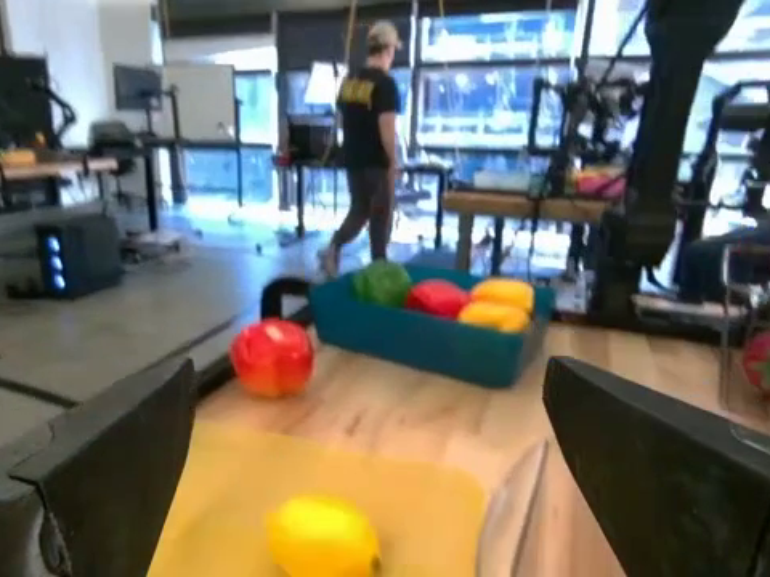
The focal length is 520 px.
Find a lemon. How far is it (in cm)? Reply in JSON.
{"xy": [323, 539], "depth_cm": 27.5}
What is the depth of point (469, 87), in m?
4.275
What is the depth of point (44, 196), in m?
3.729
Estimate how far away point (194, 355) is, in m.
2.602
